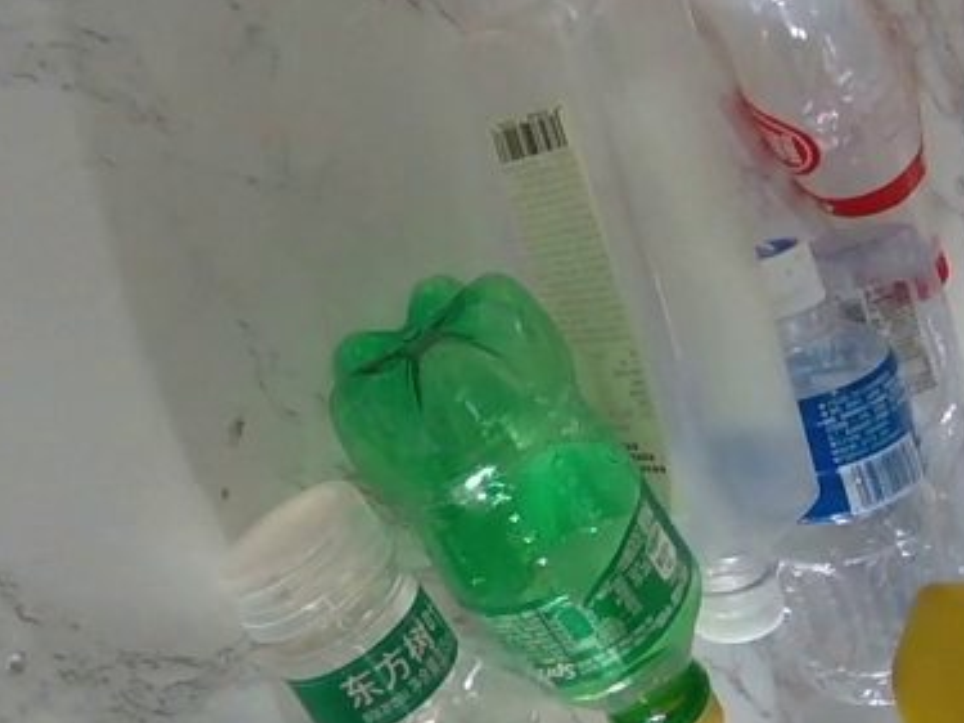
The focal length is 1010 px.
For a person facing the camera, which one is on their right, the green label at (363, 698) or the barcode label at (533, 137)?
the green label

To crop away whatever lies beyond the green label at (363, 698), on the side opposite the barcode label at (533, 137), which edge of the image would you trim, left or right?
left

